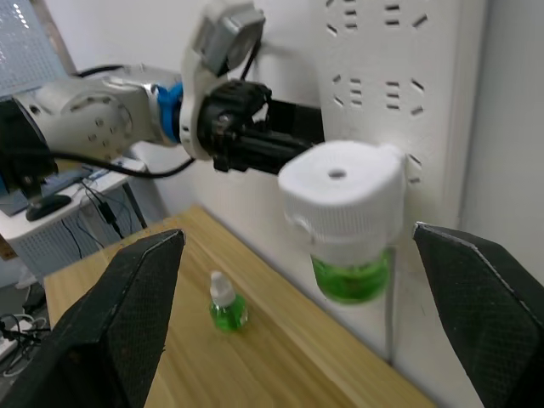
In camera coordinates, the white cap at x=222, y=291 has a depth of 38 centimetres.
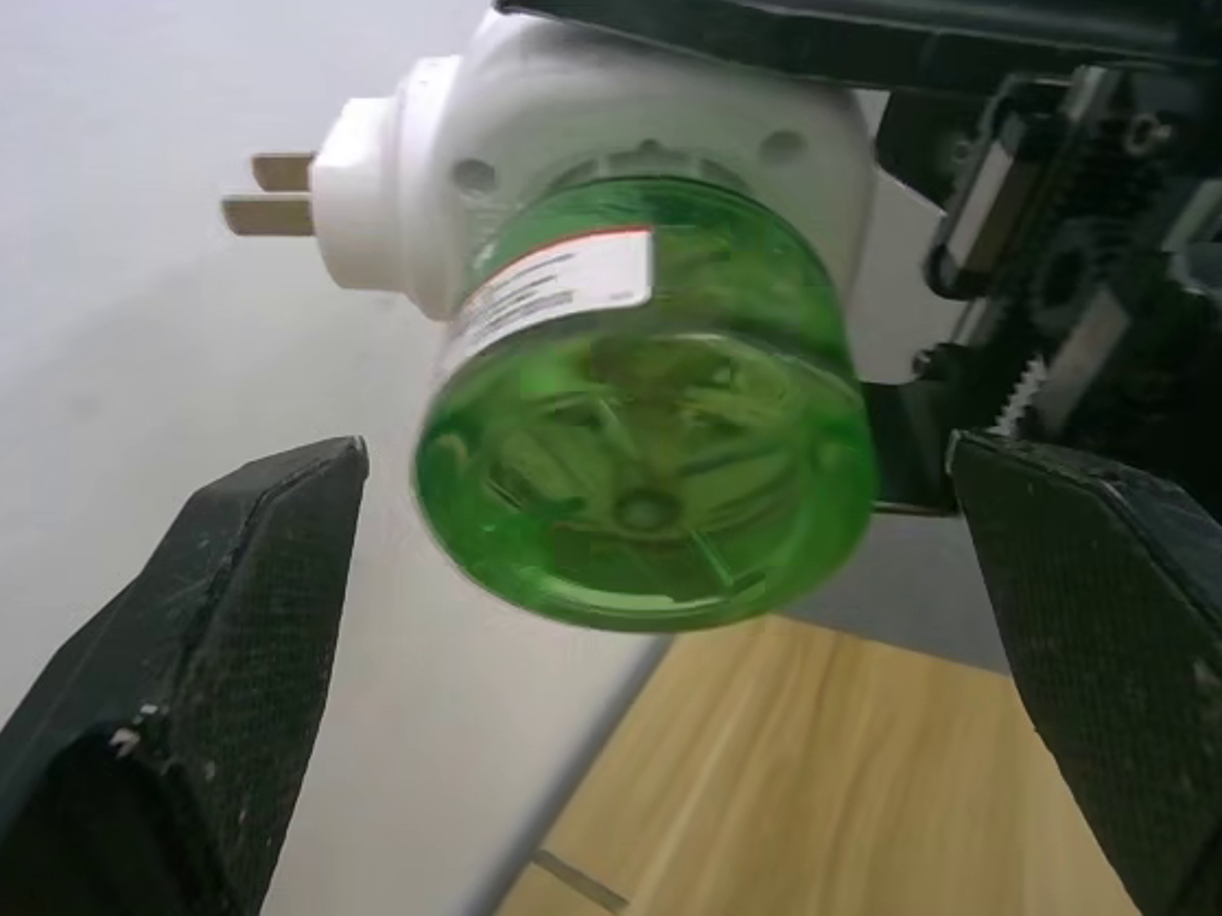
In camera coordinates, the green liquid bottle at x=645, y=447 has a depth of 9 centimetres.
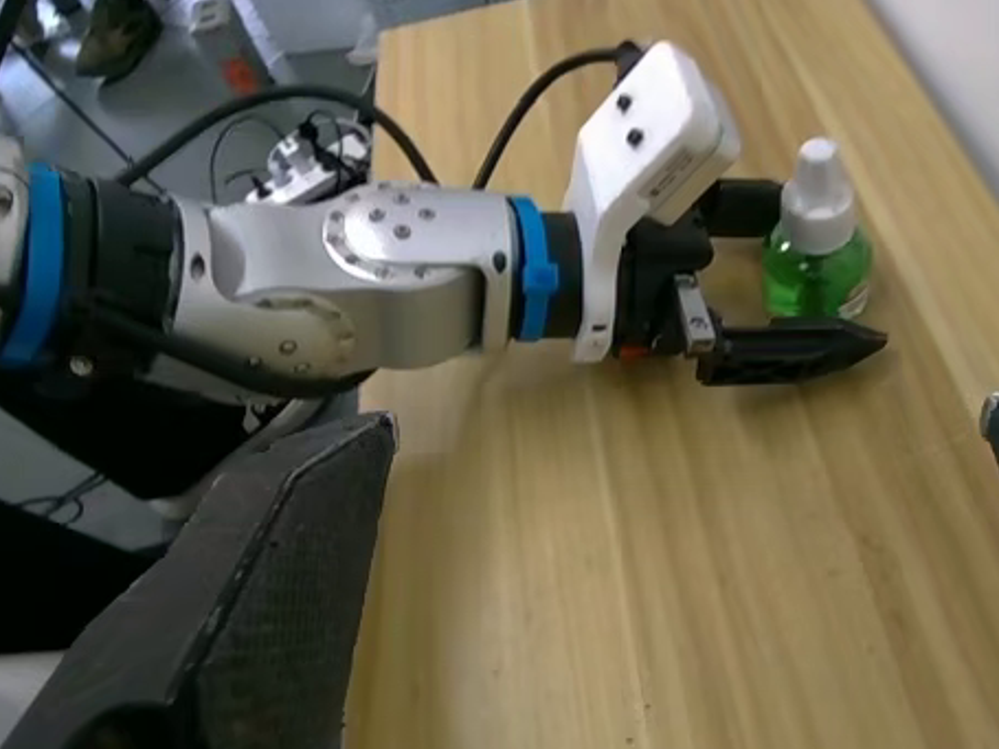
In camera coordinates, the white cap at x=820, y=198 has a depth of 31 centimetres.
